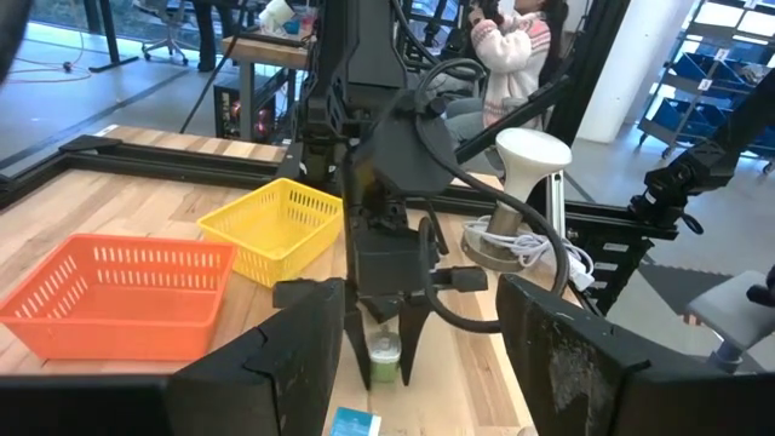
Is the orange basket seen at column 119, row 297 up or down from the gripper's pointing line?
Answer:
Move down.
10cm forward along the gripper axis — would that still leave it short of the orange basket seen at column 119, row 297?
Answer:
yes
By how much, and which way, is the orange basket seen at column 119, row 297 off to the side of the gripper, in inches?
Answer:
That's 10.9in left.
